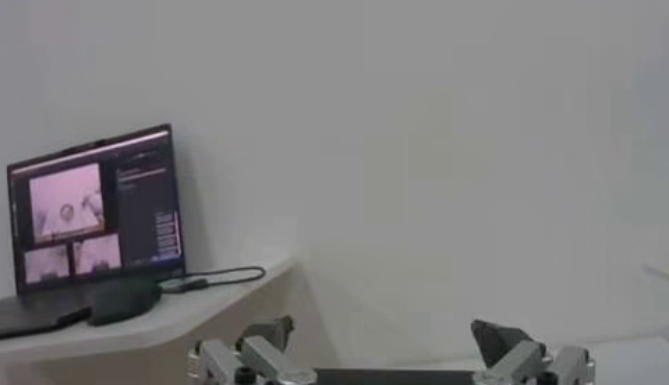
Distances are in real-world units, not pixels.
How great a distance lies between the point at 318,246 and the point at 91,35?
56.5 cm

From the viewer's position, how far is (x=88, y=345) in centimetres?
46.6

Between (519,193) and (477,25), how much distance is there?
0.820 ft

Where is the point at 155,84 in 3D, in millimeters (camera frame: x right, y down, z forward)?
(-312, -188, 834)

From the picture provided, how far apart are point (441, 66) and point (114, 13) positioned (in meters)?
0.58

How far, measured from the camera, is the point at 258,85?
773 mm

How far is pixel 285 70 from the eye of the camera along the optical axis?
75.7 centimetres

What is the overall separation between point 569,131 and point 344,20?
0.37 metres

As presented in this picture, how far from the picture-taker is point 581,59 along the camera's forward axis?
2.036 ft

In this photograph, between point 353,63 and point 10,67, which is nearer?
point 353,63

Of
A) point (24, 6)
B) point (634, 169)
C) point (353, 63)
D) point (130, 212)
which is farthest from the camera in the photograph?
point (24, 6)

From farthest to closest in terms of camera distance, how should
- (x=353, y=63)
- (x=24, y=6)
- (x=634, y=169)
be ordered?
(x=24, y=6) → (x=353, y=63) → (x=634, y=169)

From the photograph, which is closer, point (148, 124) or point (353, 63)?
point (353, 63)

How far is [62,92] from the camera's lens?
89.4cm

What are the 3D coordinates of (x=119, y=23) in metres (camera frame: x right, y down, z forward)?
(-0.378, -0.297, 0.847)

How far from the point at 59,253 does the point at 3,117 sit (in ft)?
1.01

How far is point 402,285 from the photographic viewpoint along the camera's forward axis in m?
0.71

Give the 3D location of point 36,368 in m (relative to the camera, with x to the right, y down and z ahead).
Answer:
(-0.587, 0.349, 0.925)

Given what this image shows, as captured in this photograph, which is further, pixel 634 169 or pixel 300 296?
pixel 300 296

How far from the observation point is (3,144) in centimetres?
94.1

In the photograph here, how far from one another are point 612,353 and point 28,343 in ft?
2.33

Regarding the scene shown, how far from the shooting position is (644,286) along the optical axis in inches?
23.89

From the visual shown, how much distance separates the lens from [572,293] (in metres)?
0.64
